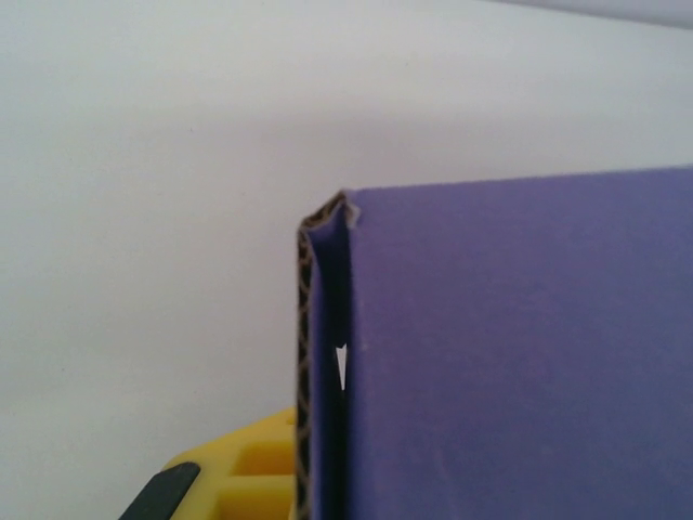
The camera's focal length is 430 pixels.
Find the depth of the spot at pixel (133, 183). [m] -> 0.256 m.
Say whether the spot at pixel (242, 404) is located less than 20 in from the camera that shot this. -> Yes.
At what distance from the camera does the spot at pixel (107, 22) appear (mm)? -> 305 mm.
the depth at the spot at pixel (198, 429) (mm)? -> 208 mm.
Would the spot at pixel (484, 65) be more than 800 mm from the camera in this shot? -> No.
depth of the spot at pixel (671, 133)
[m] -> 0.415 m.
